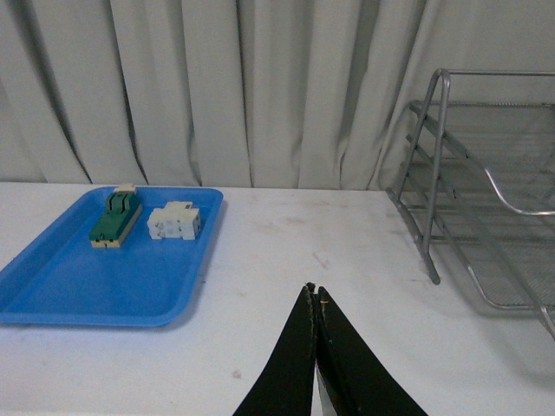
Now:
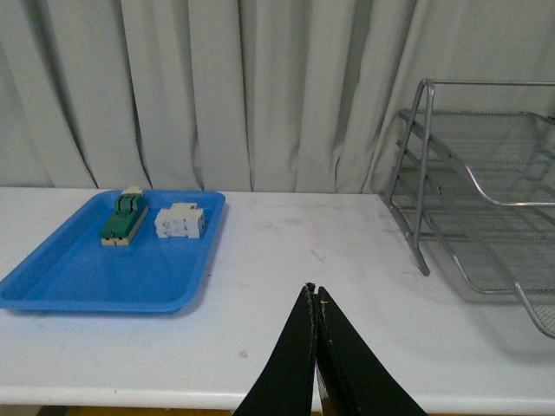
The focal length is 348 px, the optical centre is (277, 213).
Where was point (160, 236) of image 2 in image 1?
[154, 237]
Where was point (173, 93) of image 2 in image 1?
[166, 84]
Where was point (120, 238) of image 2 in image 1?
[111, 240]
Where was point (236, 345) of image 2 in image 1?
[229, 363]
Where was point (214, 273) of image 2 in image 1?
[209, 280]
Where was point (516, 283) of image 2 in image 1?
[541, 305]
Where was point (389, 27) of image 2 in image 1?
[401, 10]
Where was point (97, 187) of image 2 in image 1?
[91, 182]
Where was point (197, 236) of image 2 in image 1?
[192, 237]
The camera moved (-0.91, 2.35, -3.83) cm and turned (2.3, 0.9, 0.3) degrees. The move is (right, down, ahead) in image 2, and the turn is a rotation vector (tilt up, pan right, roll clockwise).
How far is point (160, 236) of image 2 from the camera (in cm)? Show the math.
In image 1: (154, 237)
Lens distortion: small
With the camera's turn undone = (154, 237) rotated by (-2.3, -0.9, -0.3) degrees = (148, 252)
Shift in y = 252 - 236 = 16 px
Pixels from centre = 252 - 213 = 39 px
Depth = (focal length * move down - pixels from centre * move ahead) / shift = (348 * 2.35 - 39 * (-3.83)) / 16 = (817.8 - (-149.37)) / 16 = 967.17 / 16 = 60.4 cm
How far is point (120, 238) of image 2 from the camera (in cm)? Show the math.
In image 1: (111, 240)
Lens distortion: small
With the camera's turn undone = (111, 240) rotated by (-2.3, -0.9, -0.3) degrees = (104, 255)
Shift in y = 255 - 238 = 17 px
Pixels from centre = 255 - 213 = 42 px
Depth = (focal length * move down - pixels from centre * move ahead) / shift = (348 * 2.35 - 42 * (-3.83)) / 17 = (817.8 - (-160.86)) / 17 = 978.66 / 17 = 57.6 cm
